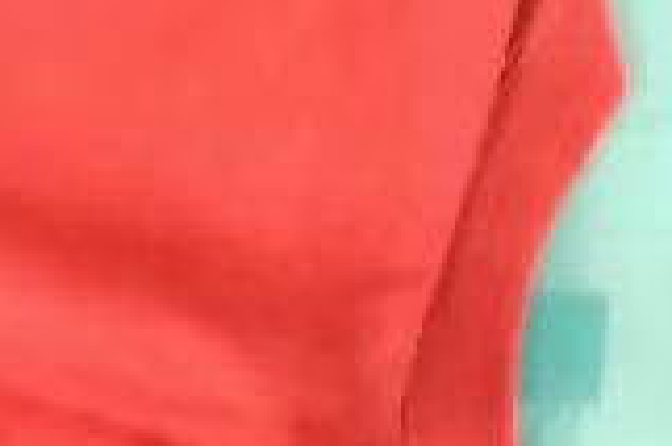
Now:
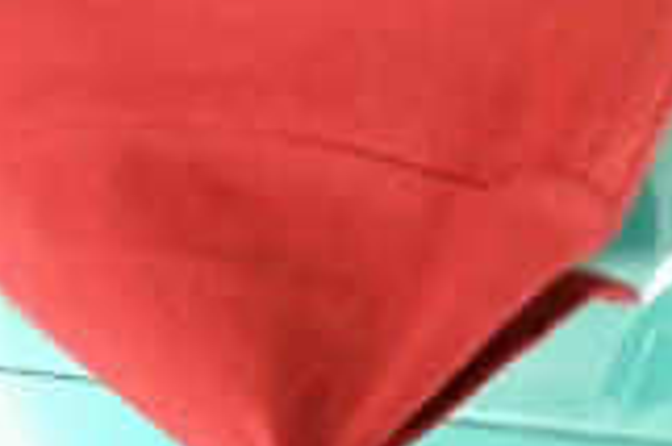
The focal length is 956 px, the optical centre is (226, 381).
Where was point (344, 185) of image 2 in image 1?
out of view
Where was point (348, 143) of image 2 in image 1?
out of view
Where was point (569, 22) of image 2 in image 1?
out of view
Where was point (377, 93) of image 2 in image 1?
out of view
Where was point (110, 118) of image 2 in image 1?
out of view
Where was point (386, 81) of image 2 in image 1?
out of view
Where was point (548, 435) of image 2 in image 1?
out of view
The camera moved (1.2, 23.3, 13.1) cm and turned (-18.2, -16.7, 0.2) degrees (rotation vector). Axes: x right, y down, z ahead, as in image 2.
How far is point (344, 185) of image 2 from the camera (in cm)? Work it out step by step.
Same point in image 1: out of view, so can't triangulate
Estimated depth ~ 24.1 cm
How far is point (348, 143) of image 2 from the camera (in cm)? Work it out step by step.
Same point in image 1: out of view, so can't triangulate
Estimated depth ~ 24.1 cm
